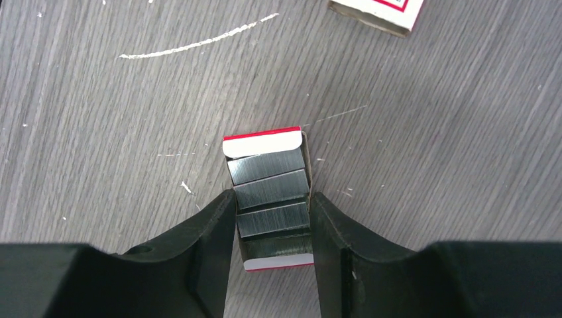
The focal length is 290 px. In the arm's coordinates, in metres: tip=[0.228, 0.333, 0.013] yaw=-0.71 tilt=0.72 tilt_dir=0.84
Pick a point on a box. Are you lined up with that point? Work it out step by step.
Box: pixel (268, 158)
Where the gripper would land if lowered straight down: (271, 197)
Error right in the picture ≈ -0.002 m
Error up in the picture ≈ 0.022 m
Picture right, in the arm's axes = (cos(yaw), sin(yaw)) = (cos(-0.71), sin(-0.71)) = (0.758, -0.652)
Picture up, in the arm's axes = (-sin(yaw), cos(yaw)) = (0.652, 0.758)
Move = error right × picture right + error up × picture up = -0.002 × (0.758, -0.652) + 0.022 × (0.652, 0.758) = (0.013, 0.018) m
New position = tip + move = (0.228, 0.333) + (0.013, 0.018) = (0.241, 0.351) m
Length of the move = √(0.013² + 0.018²) = 0.022 m
Lined up (within 0.02 m)? 0.022 ≥ 0.02, so no
